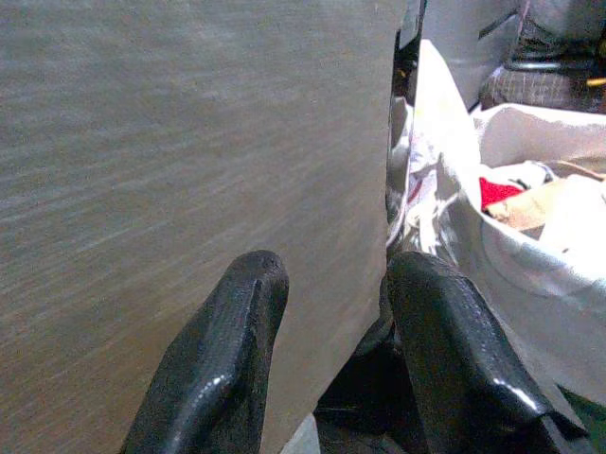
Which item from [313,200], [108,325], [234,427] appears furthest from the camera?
[313,200]

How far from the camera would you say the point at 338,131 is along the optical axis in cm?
21.1

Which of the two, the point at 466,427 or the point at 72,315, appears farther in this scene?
the point at 72,315

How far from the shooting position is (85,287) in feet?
0.37

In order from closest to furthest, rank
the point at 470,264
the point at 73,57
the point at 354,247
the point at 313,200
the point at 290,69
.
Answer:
1. the point at 73,57
2. the point at 290,69
3. the point at 313,200
4. the point at 354,247
5. the point at 470,264

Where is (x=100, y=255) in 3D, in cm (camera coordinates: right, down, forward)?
(-6.2, 0.7, 11.2)

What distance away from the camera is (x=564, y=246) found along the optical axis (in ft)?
1.08

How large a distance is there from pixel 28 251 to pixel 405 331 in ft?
0.32

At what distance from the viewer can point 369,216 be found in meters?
0.29

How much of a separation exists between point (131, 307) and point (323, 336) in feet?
0.54

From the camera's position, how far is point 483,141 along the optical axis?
0.54m

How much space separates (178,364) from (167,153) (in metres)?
0.08

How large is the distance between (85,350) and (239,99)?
9.9cm

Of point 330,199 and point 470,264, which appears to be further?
point 470,264

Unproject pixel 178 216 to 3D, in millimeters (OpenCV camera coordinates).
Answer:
(-45, -5, 131)

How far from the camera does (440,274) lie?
77 millimetres

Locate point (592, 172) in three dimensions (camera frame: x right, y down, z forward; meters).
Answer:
(0.405, -0.084, 0.536)

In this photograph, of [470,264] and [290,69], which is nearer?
[290,69]

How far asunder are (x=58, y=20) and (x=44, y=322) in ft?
0.26

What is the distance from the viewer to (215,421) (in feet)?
0.18

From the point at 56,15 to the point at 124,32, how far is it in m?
0.02

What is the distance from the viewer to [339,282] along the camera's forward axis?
26.6 centimetres

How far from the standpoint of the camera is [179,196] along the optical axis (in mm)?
129
